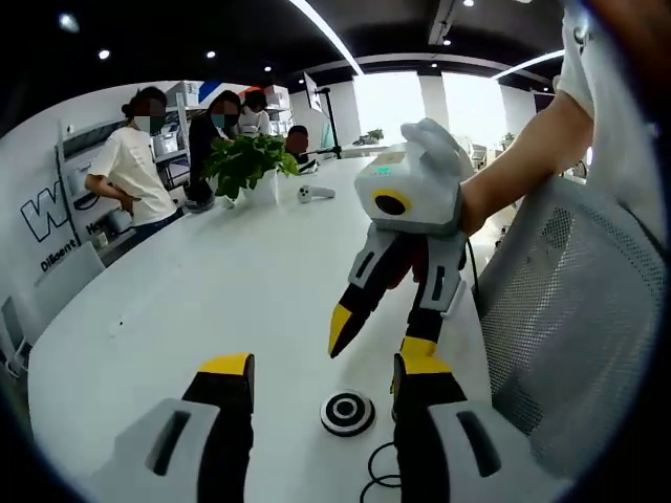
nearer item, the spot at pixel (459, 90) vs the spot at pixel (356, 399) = the spot at pixel (356, 399)
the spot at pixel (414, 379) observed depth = 7.8 cm
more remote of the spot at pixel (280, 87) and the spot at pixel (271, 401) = the spot at pixel (280, 87)
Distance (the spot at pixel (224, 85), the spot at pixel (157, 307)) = 426.8 cm
